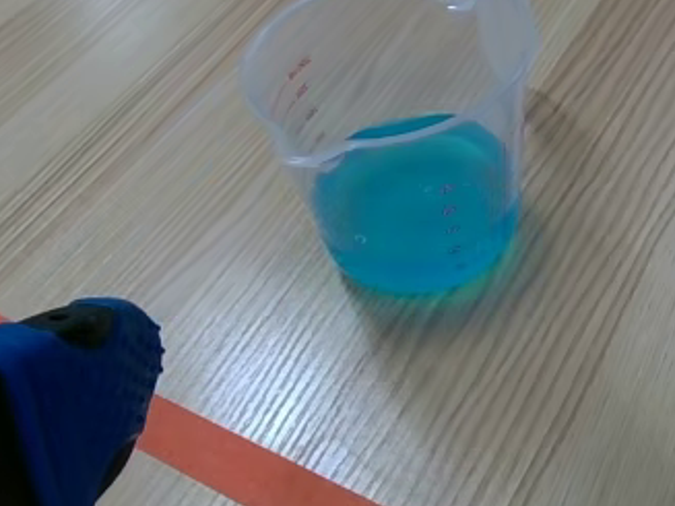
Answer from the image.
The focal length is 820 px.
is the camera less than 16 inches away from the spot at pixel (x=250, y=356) Yes.
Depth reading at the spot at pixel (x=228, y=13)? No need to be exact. 18 inches.
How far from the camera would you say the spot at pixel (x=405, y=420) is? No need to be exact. 10 inches.
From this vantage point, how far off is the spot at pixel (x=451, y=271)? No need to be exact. 11 inches.
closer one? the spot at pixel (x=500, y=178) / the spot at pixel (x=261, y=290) The spot at pixel (x=500, y=178).
